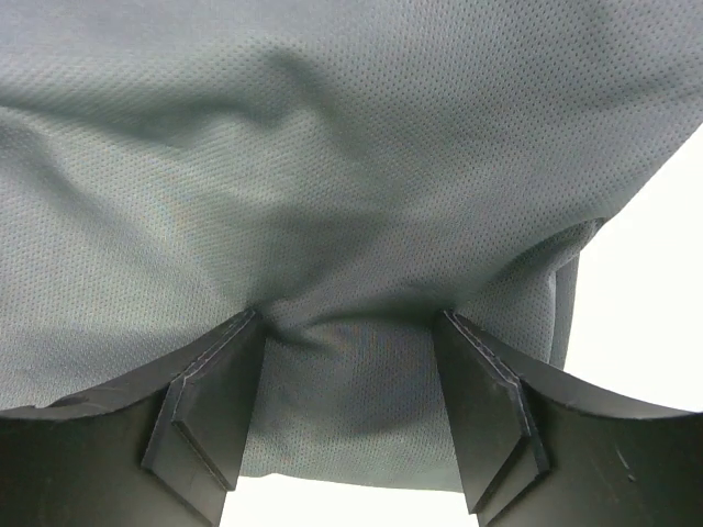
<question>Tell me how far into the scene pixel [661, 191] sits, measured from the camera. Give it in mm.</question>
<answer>Around 148 millimetres.</answer>
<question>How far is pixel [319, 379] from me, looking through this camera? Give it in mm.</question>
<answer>Depth: 150 millimetres.</answer>
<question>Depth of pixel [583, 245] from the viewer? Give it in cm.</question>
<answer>Estimated at 12.6 centimetres.</answer>
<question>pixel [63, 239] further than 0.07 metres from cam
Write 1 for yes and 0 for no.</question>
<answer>1</answer>
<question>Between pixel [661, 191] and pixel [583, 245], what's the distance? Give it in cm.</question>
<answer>About 4.9 centimetres.</answer>
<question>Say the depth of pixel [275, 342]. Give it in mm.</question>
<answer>I'd estimate 152 millimetres.</answer>
